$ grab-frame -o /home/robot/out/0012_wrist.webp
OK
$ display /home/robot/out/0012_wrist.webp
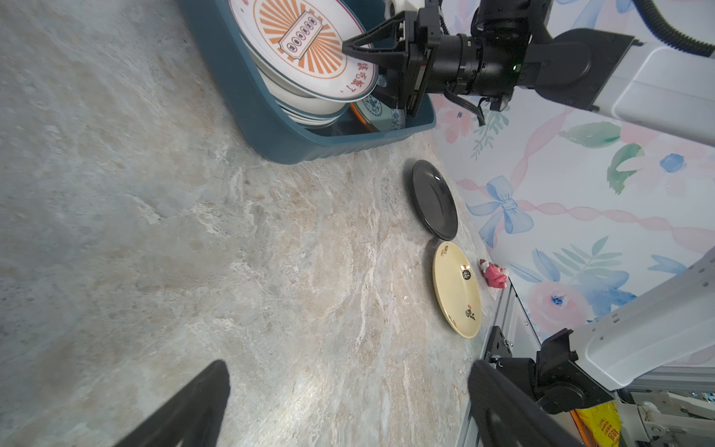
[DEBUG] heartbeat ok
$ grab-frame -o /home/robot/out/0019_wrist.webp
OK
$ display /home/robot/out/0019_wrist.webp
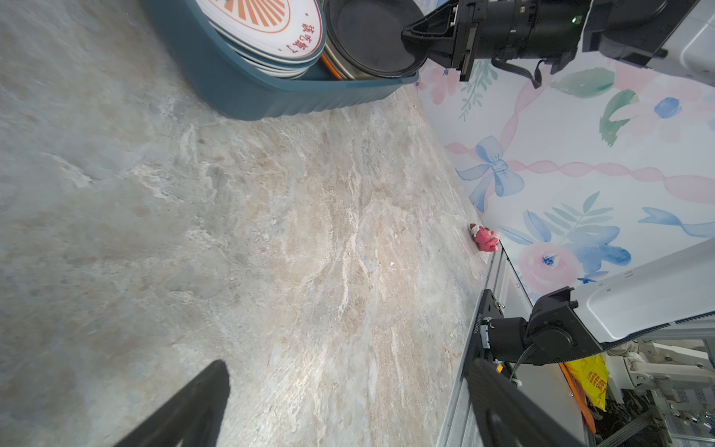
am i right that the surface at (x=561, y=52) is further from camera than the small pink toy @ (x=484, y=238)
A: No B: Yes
A

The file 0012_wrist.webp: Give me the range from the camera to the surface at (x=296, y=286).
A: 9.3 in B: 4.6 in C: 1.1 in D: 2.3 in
A

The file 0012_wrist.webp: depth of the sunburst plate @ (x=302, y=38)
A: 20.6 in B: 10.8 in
B

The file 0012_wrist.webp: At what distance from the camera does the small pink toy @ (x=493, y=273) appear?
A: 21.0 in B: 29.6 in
A

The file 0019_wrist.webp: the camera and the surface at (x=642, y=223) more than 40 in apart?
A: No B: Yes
A

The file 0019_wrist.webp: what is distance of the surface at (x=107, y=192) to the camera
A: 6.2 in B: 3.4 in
A

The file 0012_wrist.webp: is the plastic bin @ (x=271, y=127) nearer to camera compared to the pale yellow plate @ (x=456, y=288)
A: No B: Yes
B

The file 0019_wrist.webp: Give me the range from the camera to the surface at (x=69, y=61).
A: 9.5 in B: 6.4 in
B

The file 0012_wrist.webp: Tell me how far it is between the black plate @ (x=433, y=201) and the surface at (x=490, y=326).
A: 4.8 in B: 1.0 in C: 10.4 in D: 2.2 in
C

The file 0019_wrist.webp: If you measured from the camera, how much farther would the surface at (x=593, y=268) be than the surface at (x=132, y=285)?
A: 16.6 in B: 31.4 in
A

